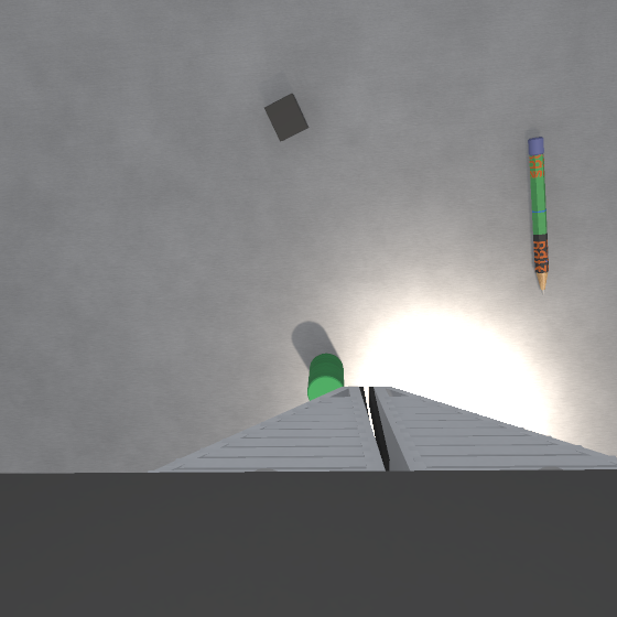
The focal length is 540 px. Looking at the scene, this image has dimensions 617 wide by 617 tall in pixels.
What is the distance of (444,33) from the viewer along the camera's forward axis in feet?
1.269

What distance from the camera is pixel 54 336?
47.3 cm

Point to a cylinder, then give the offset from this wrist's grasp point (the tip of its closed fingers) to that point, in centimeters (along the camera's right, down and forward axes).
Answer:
(324, 375), offset (-0.1, 3.3, 29.9)

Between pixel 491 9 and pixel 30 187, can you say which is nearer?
pixel 491 9

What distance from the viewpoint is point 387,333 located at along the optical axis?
458mm

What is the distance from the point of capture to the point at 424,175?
417mm

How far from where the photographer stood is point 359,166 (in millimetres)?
418

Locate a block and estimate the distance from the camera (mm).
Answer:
(287, 117), 387 mm

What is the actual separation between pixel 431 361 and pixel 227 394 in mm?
183

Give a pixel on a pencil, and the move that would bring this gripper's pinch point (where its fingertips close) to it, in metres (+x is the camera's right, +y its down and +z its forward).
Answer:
[539,208], offset (0.163, -0.096, 0.287)

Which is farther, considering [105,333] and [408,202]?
[105,333]

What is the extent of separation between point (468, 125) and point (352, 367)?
217 millimetres

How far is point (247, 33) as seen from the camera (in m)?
0.392

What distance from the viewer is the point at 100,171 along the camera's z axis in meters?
0.427

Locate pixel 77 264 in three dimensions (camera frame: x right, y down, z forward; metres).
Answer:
(-0.194, -0.037, 0.452)

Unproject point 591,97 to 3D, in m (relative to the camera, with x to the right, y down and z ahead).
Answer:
(0.208, -0.155, 0.395)

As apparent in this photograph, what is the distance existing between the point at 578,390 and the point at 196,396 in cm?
33.6

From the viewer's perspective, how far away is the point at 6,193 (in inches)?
17.17

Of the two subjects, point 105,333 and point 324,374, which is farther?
point 105,333

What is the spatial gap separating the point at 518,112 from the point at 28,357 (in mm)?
456
